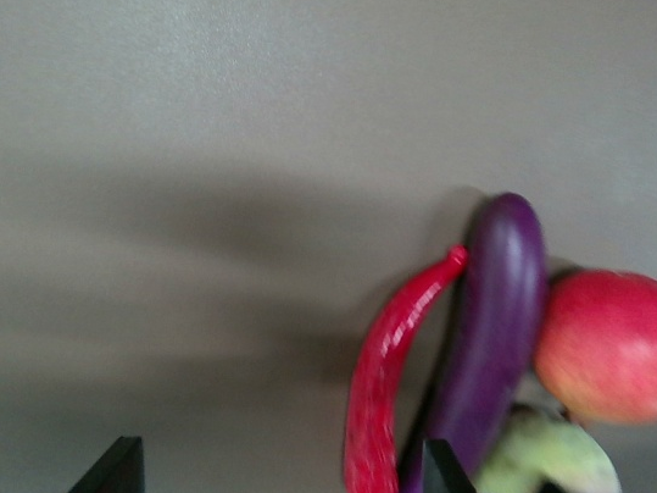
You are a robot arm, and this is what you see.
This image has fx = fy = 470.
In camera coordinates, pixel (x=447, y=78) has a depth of 233 mm.
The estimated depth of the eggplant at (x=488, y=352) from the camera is 241 mm.
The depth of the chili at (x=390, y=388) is 252 mm.
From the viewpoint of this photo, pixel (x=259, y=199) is 229 mm away.
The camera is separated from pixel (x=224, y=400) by 252 mm.
